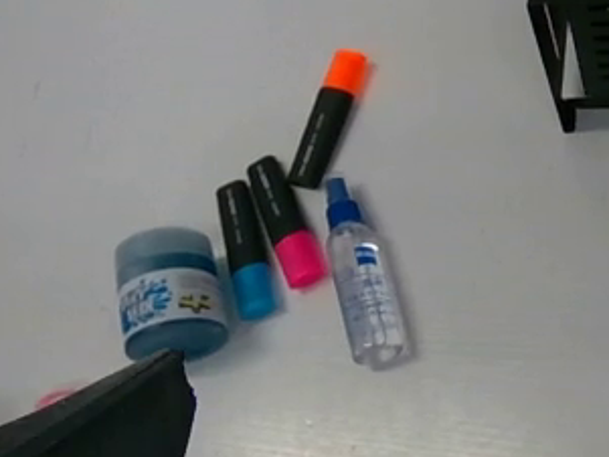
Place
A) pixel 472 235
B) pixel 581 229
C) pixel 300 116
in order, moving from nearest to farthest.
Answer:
pixel 581 229
pixel 472 235
pixel 300 116

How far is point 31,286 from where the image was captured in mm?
641

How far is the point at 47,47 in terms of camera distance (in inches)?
29.26

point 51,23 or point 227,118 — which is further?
point 51,23

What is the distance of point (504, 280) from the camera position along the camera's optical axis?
0.47 m

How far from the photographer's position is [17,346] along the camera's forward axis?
62.4 centimetres

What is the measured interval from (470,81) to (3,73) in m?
0.43

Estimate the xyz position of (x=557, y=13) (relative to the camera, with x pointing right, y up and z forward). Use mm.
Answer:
(134, 116, 414)

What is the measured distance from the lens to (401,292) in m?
0.50

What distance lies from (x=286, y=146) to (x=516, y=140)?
17.0 cm

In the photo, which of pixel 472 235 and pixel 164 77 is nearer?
pixel 472 235

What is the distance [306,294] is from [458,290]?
0.342ft

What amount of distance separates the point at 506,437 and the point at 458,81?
246mm

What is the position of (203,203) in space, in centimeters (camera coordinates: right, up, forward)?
(-7.1, 1.8, 60.1)

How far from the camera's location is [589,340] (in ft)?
1.43

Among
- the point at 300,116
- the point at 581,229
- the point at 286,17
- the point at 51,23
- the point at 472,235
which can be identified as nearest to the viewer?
the point at 581,229

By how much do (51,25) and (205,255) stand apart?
0.33 m

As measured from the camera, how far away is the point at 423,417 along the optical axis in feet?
1.52

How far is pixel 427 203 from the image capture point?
519mm

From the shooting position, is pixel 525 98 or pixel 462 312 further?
pixel 525 98

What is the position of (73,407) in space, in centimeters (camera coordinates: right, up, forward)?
(-3.2, -2.5, 11.8)

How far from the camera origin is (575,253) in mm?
461

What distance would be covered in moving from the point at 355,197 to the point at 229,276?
4.08 inches
